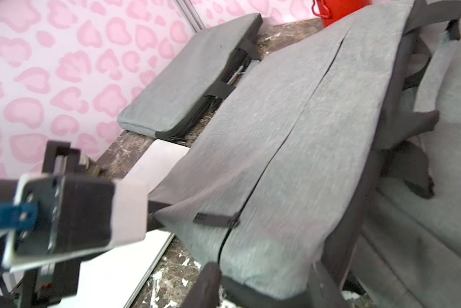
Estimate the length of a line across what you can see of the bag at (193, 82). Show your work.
Actual size: about 40.1 cm
Opposite edges: (145, 134), (259, 14)
Apparent size = sqrt((259 - 145)^2 + (134 - 14)^2) = 166 px
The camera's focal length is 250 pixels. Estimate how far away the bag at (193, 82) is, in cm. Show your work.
Depth = focal length * actual size / apparent size = 250 * 40.1 / 166 = 60.4 cm
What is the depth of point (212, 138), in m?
0.329
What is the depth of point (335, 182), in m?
0.152
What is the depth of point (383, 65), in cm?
21.6
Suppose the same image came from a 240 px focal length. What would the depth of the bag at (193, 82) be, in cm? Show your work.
Depth = focal length * actual size / apparent size = 240 * 40.1 / 166 = 58.0 cm
